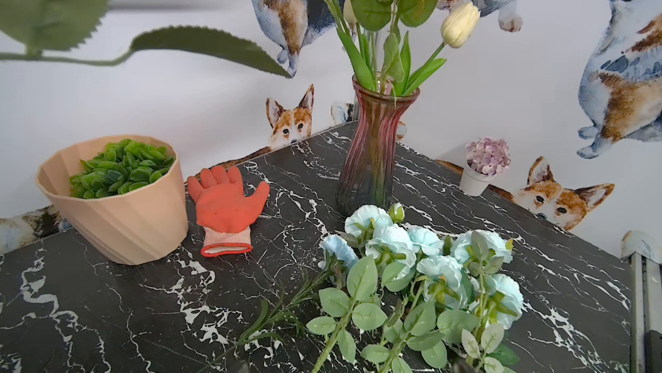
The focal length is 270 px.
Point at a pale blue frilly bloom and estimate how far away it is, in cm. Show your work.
Pixel: (367, 213)
Endpoints: (345, 227), (387, 212)
Size in the image = √((387 − 345)² + (227 − 212)²) = 45 px
Actual size ≈ 7.1 cm
Depth = focal length × actual size ÷ size in the image = 270 × 7.1 ÷ 45 = 42.6 cm
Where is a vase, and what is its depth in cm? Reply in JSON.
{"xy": [370, 164], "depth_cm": 42.7}
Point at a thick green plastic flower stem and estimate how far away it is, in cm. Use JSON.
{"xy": [345, 317], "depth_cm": 30.6}
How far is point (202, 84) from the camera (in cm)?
47.0
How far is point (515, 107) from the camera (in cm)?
58.6
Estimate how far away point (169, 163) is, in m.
0.367
